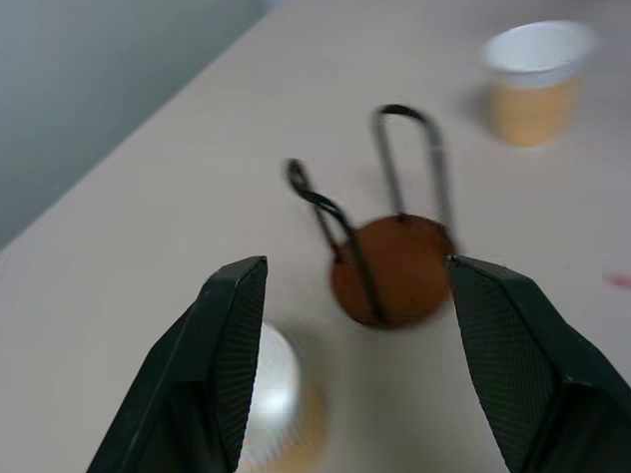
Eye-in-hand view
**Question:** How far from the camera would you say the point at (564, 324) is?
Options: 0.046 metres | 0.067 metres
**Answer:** 0.067 metres

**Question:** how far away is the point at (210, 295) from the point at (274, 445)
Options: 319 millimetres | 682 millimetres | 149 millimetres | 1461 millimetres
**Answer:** 149 millimetres

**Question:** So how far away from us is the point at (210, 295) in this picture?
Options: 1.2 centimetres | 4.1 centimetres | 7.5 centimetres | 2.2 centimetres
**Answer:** 7.5 centimetres

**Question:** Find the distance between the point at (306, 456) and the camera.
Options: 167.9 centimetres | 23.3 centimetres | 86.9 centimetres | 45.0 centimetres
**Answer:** 23.3 centimetres

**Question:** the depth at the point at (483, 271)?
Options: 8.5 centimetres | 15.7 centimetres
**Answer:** 8.5 centimetres

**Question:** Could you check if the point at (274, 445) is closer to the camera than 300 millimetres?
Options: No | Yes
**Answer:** Yes

